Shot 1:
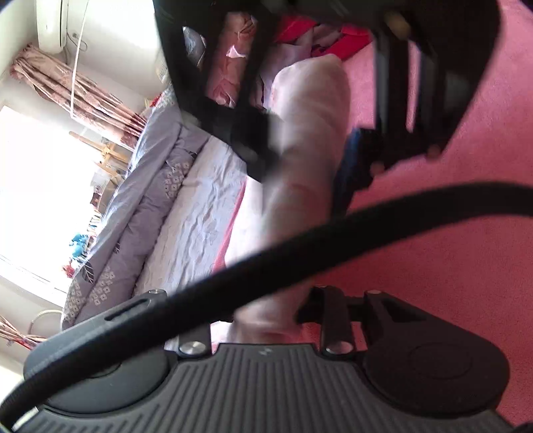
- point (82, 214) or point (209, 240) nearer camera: point (209, 240)
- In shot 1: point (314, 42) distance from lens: 13.6 in
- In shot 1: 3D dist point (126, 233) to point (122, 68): 80.8 in
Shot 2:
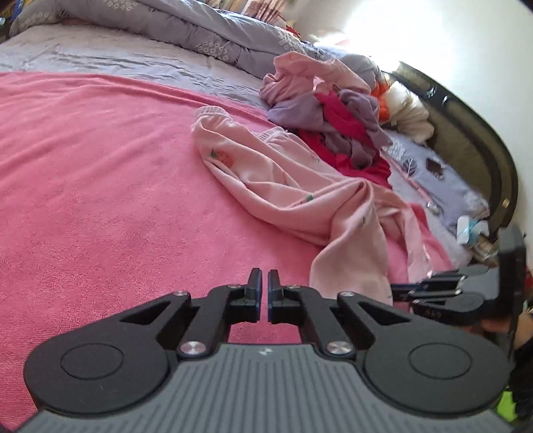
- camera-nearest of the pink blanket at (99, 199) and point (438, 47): the pink blanket at (99, 199)
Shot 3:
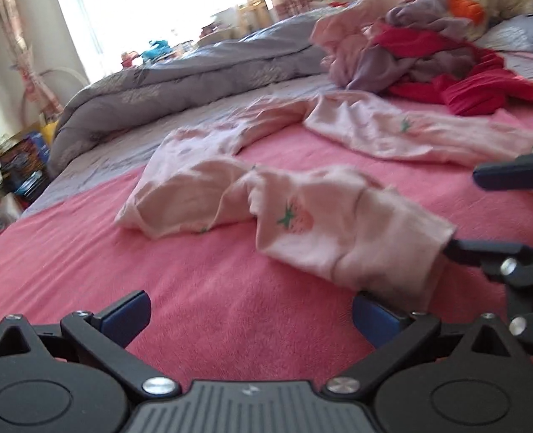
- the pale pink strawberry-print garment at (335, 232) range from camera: 6.0 in
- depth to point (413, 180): 9.5 in
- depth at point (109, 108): 38.5 in
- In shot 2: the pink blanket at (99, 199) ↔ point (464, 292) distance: 15.2 in
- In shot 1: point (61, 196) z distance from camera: 80.6 in
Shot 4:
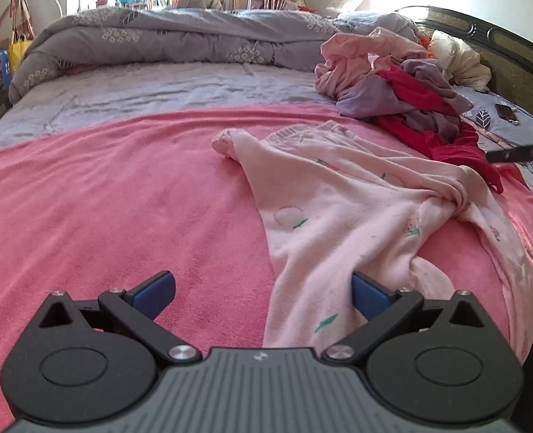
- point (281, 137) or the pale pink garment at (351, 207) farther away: point (281, 137)
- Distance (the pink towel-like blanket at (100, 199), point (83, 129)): 8.4 in
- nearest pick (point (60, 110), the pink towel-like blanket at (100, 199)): the pink towel-like blanket at (100, 199)
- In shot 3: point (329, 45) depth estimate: 24.8 in
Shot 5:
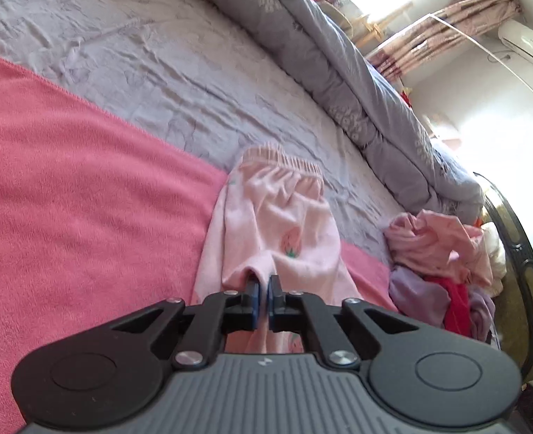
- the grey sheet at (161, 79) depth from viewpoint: 10.0 in
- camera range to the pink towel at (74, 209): 5.1 in
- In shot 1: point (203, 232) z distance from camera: 18.4 in
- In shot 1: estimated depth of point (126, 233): 28.3 in
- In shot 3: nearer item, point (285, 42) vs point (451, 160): point (451, 160)
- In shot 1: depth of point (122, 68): 70.1 in
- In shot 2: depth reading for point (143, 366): 1.9 in
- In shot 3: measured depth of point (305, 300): 6.6 in
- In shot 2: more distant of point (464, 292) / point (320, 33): point (320, 33)
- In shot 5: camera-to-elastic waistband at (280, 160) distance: 11.0 in
